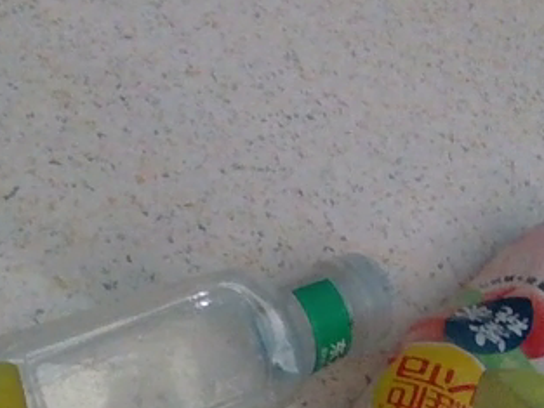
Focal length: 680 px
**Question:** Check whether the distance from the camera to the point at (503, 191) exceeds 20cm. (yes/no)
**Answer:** Yes.

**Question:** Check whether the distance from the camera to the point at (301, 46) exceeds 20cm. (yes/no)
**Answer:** Yes.

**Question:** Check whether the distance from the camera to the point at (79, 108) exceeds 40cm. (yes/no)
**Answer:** No.

